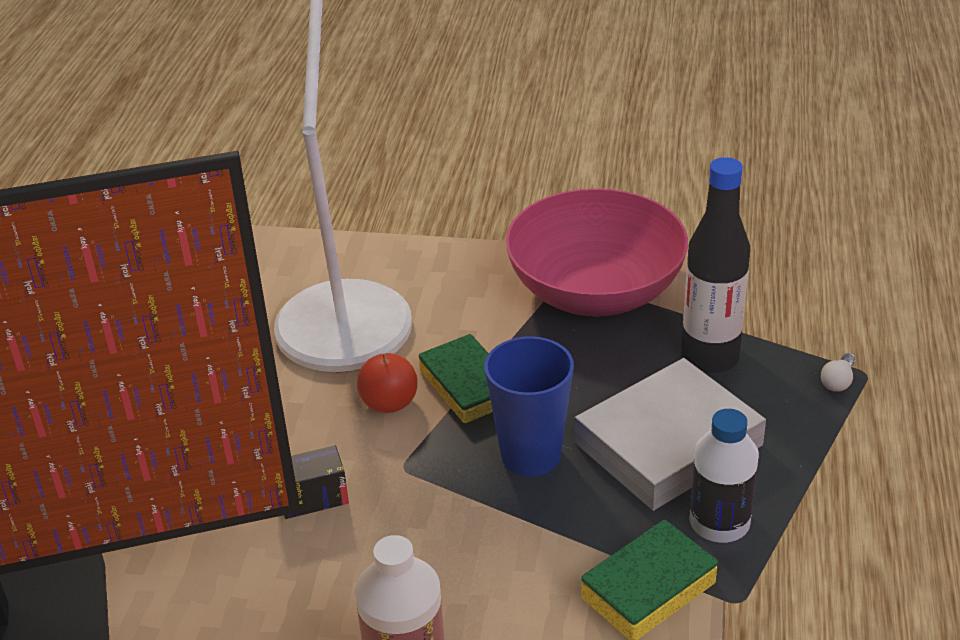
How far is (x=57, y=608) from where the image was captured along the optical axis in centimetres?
120.9

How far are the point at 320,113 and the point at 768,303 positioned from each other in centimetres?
123.0

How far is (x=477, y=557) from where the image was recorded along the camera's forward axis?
4.098 ft

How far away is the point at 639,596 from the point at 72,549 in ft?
1.545

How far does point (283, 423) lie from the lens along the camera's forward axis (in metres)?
1.124

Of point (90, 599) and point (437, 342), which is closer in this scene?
point (90, 599)

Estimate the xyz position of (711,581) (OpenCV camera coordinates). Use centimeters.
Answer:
(20.0, 22.6, 120.7)

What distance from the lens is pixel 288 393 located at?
56.33 inches

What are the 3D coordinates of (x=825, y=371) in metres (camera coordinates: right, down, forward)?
(0.343, 0.051, 1.388)

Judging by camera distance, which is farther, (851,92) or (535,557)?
(851,92)

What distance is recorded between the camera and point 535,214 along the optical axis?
1.567 m

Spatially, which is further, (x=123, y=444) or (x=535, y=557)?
(x=535, y=557)

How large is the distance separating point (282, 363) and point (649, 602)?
50.0 cm

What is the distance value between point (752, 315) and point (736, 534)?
58.83 inches

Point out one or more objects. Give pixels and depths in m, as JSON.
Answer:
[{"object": "box", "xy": [658, 430], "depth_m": 1.316}, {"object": "bottle", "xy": [724, 479], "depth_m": 1.202}]

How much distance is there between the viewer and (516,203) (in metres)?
3.028

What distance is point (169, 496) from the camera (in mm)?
1140

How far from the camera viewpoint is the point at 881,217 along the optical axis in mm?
2936
